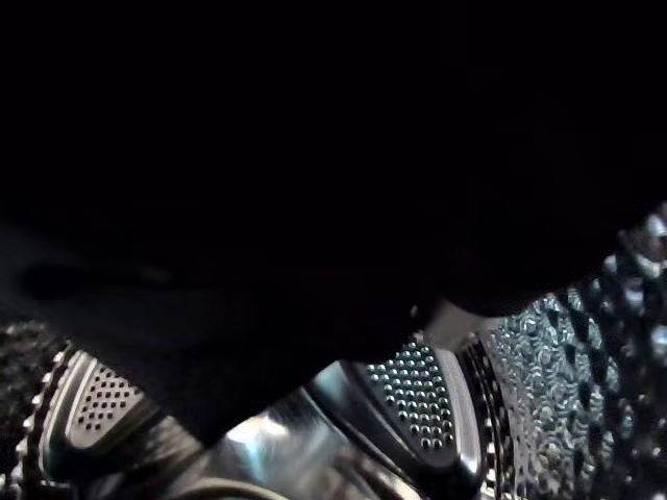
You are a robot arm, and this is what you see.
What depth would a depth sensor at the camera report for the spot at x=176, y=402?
I'd say 12.4cm.
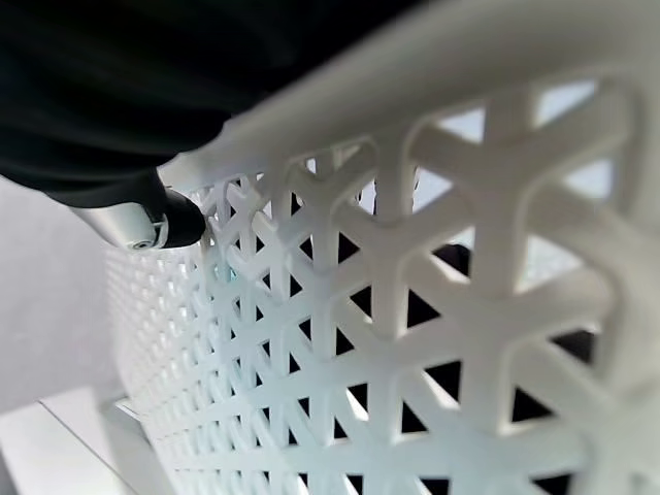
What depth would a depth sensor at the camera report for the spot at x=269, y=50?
I'd say 6.4cm.
